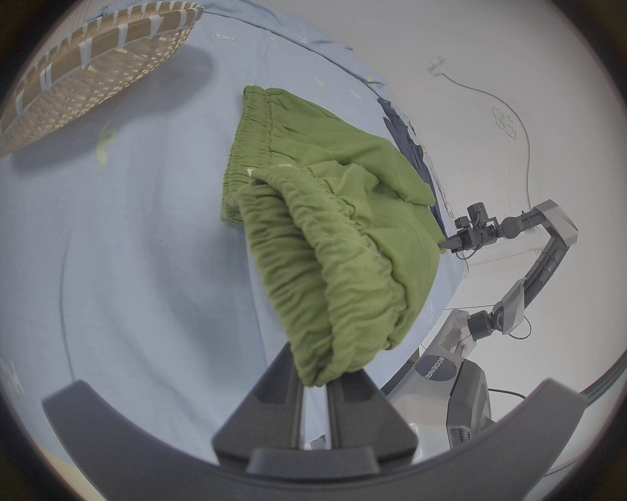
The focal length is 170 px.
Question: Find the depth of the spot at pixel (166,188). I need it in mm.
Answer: 93 millimeters

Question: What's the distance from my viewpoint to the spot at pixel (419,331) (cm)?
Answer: 25.2 centimeters

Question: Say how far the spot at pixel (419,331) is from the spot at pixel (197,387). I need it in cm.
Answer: 32.1 centimeters

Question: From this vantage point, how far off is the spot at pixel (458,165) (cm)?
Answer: 71.5 centimeters

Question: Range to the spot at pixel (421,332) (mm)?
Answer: 258 millimeters

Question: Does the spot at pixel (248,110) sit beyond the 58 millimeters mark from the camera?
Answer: yep

